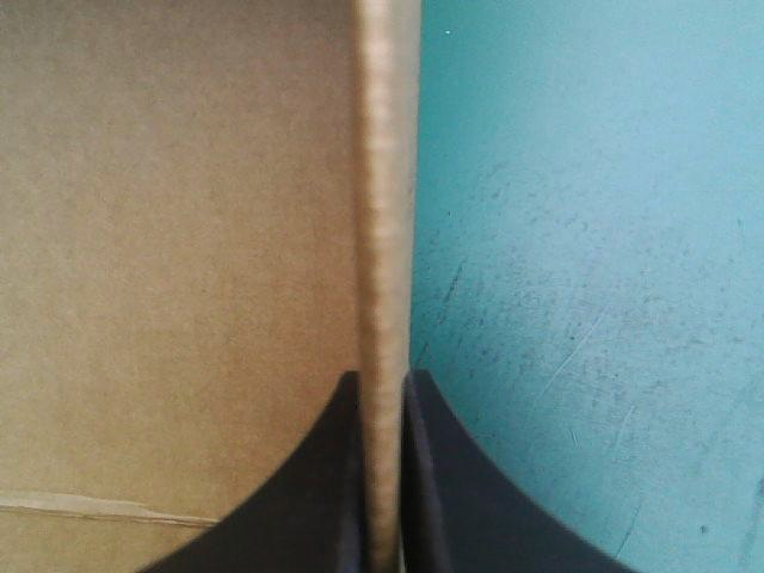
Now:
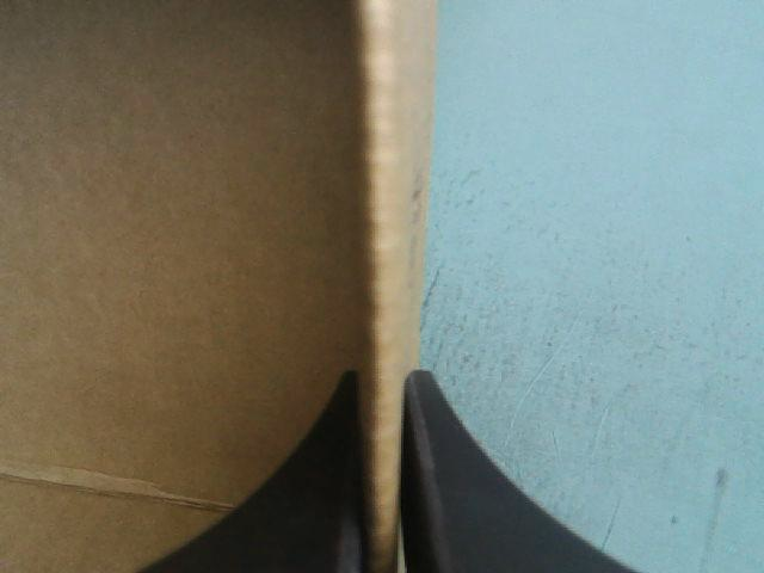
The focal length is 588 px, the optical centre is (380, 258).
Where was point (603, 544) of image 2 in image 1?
[619, 548]
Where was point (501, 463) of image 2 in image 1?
[516, 456]
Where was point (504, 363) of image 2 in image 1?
[522, 357]
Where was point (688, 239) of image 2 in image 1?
[739, 222]
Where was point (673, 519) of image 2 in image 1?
[704, 528]
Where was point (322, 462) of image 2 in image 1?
on the gripper
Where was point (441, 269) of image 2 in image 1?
[462, 263]
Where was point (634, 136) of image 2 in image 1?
[680, 112]
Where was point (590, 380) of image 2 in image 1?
[614, 375]
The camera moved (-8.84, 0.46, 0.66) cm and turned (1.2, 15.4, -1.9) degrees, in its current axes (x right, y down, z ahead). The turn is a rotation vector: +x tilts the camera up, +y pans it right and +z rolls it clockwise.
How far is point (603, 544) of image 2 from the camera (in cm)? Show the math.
In image 1: (619, 548)
Lens distortion: small
Corrected for the turn = (619, 548) rotated by (-1.2, -15.4, 1.9) degrees = (442, 549)
Shift in x = 442 - 603 = -161 px
Pixels from centre = 442 - 380 = 62 px
Depth = (focal length * move right - pixels from centre * move ahead) / shift = (588 * (-8.84) - 62 * 0.66) / (-161) = (-5197.92 - 40.92) / (-161) = -5238.84 / (-161) = 32.5 cm
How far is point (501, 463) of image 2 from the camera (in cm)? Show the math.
In image 1: (516, 456)
Lens distortion: small
Corrected for the turn = (516, 456) rotated by (-1.2, -15.4, 1.9) degrees = (349, 467)
Shift in x = 349 - 501 = -152 px
Pixels from centre = 349 - 380 = -31 px
Depth = (focal length * move right - pixels from centre * move ahead) / shift = (588 * (-8.84) - (-31) * 0.66) / (-152) = (-5197.92 - (-20.46)) / (-152) = -5177.46 / (-152) = 34.1 cm
